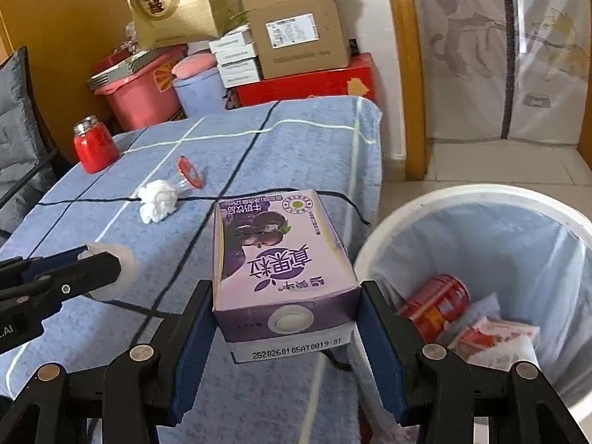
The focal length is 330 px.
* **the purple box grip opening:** 5.0 cm.
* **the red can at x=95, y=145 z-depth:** 55.6 cm.
